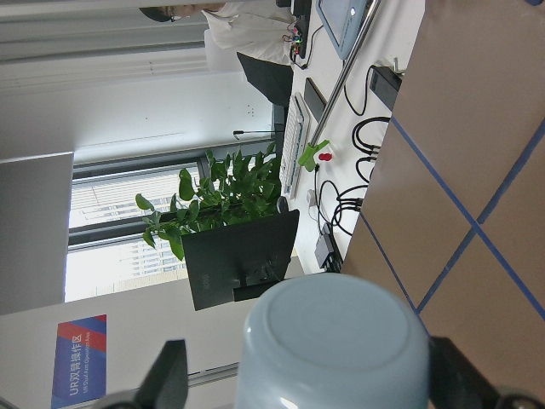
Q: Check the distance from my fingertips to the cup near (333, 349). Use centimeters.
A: 2.6 centimeters
